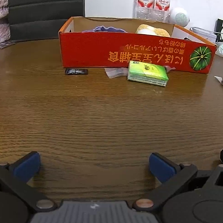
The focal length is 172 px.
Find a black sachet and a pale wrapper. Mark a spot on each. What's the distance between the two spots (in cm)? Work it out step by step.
Black sachet: at (76, 71), depth: about 28.9 cm
Pale wrapper: at (115, 72), depth: about 28.1 cm
Difference across the image: about 6.5 cm
Depth difference = 28.9 - 28.1 = 0.8 cm
Straight-line distance = sqrt(difference across the image^2 + depth difference^2) = sqrt(6.5^2 + 0.8^2) = 6.5 cm
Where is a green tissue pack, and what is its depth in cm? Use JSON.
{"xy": [148, 73], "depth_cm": 25.3}
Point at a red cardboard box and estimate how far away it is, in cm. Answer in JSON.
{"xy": [119, 55], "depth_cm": 29.1}
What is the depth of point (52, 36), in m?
0.49
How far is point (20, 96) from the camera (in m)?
0.23
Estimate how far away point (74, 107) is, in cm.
21.5
